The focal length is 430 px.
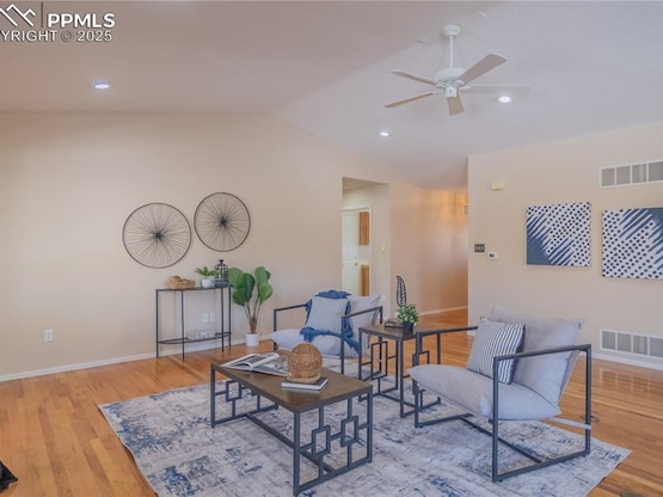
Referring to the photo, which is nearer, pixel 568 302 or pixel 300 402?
pixel 300 402

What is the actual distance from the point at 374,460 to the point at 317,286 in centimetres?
398

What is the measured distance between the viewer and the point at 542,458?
256cm

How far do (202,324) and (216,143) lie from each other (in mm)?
2281

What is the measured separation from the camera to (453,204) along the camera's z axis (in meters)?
8.34

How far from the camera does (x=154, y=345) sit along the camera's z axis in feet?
16.8

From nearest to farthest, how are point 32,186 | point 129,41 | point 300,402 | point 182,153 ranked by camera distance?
point 300,402 < point 129,41 < point 32,186 < point 182,153

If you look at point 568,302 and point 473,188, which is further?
point 473,188

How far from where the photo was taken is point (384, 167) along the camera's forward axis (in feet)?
23.3

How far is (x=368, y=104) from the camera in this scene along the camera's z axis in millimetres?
5041

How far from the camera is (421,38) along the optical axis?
346 cm

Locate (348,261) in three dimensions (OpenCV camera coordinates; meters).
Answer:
(0.34, 0.24, 8.42)

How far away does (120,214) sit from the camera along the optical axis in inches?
192

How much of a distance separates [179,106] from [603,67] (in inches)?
166

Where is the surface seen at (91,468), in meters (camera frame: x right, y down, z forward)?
(-1.39, 1.28, 2.56)

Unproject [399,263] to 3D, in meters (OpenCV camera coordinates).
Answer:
(1.18, 0.26, 7.39)

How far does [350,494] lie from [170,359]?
11.2 ft

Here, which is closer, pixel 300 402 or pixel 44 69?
pixel 300 402

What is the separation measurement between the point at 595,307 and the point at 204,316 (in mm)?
4641

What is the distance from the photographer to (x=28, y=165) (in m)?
4.41

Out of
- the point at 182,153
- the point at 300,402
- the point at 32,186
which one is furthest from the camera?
the point at 182,153

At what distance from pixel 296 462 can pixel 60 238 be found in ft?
12.1

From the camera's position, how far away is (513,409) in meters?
2.36
